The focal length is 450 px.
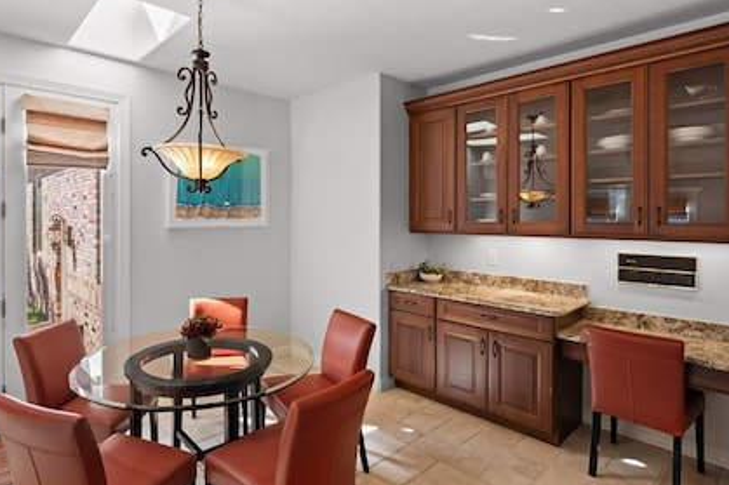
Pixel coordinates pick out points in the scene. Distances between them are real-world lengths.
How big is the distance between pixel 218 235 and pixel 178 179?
65 cm

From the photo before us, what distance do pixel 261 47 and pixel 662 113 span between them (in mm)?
2557

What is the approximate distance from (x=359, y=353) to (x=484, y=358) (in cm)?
122

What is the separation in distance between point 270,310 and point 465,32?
2.98m

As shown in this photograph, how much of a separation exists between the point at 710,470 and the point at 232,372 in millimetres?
2863

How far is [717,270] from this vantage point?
301cm

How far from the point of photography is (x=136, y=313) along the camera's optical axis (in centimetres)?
343

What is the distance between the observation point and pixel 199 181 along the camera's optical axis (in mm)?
2162

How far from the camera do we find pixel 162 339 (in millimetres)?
2541

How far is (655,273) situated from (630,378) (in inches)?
34.5

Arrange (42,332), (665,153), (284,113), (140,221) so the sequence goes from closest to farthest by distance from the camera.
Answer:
(42,332) < (665,153) < (140,221) < (284,113)

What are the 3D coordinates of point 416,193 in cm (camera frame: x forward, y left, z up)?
(403, -43, 44)

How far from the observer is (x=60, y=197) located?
3008 millimetres

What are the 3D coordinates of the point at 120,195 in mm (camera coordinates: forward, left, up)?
(3274, 1895, 366)

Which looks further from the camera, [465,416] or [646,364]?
[465,416]

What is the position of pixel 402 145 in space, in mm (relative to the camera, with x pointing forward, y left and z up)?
(4014, -309, 873)

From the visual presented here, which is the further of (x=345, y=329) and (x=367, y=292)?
(x=367, y=292)

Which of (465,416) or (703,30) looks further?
(465,416)

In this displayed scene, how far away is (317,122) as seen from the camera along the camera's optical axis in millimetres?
4273

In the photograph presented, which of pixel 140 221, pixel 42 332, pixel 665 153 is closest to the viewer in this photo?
pixel 42 332

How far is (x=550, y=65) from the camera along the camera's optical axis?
11.4 feet

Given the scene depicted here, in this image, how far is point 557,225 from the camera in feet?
10.7

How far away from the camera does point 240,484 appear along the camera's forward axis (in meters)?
1.77
